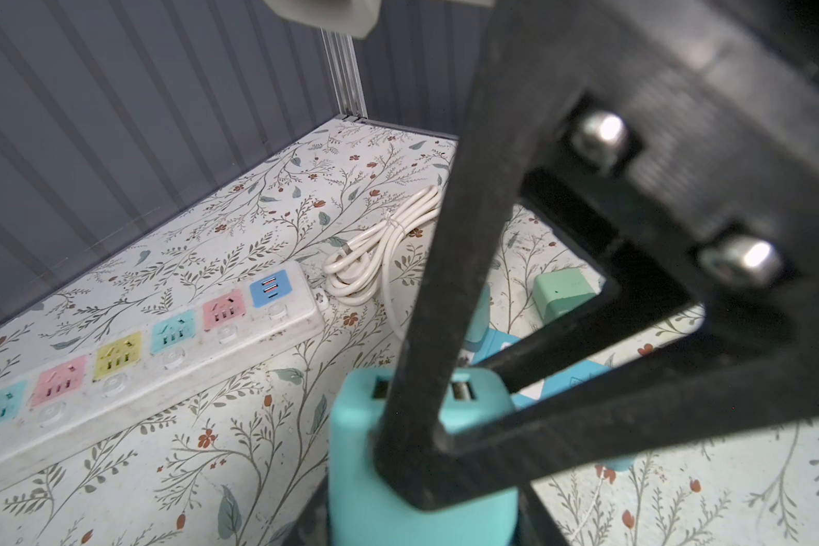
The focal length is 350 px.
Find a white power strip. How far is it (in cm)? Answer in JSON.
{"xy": [12, 441], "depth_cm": 24.3}
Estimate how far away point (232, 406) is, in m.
0.277
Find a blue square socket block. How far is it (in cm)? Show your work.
Pixel: (268, 288)
Edge pixels: (252, 296), (289, 281)
Size in pixels = √((289 - 252)² + (296 - 281)²) = 40 px
True size ≈ 3.5 cm
Depth = focal length · true size / size in pixels = 350 · 3.5 / 40 = 30.6 cm
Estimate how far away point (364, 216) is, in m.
0.433
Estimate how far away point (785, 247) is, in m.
0.038
